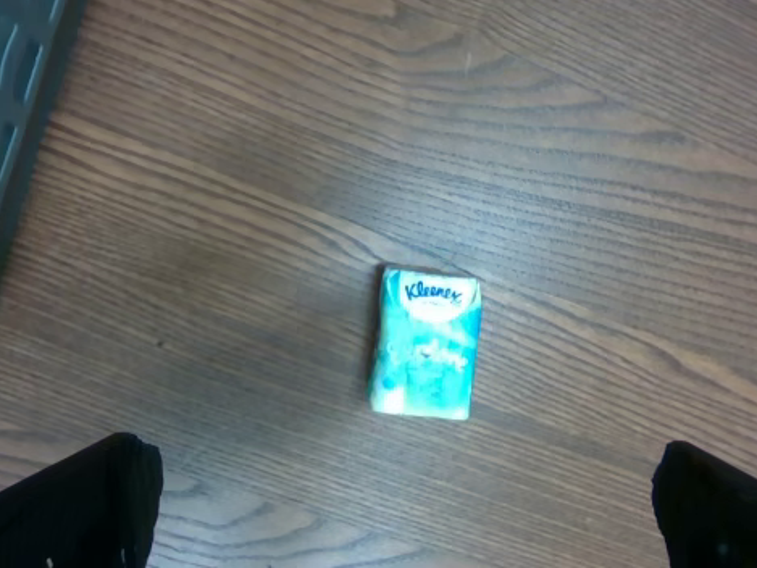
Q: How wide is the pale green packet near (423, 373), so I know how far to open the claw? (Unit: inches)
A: 2.0 inches
